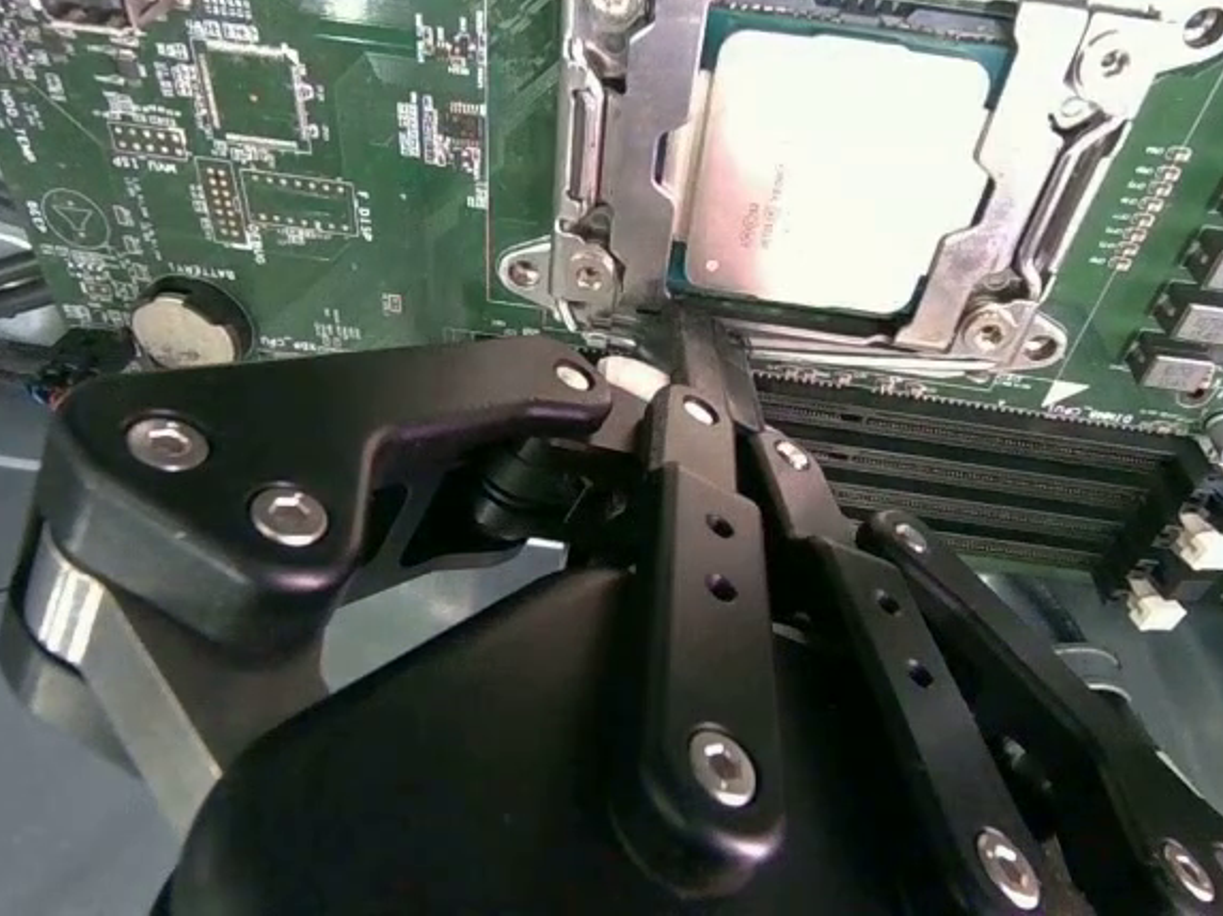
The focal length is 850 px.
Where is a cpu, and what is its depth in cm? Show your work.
Position in the image: (839, 137)
Opposite edges: (700, 153), (983, 193)
Apparent size = √((983 - 700)² + (193 - 153)²) = 286 px
Actual size ≈ 4.4 cm
Depth = focal length × actual size / apparent size = 850 × 4.4 / 286 = 13.1 cm
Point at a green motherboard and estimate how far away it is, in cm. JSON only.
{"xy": [295, 105], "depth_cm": 13.9}
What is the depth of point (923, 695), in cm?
8.1
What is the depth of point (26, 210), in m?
0.16
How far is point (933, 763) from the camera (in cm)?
7.3
